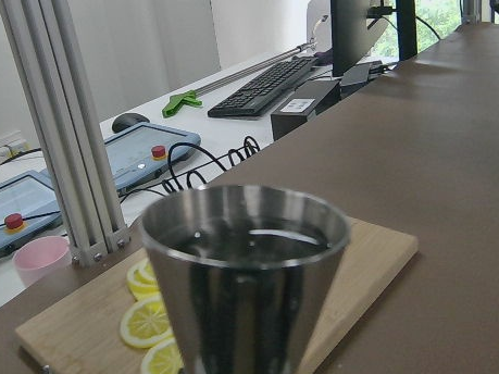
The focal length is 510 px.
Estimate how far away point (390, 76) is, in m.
1.048
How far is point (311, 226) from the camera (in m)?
0.131
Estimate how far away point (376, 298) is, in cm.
45.7
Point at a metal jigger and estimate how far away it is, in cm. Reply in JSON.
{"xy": [244, 312], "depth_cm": 10.7}
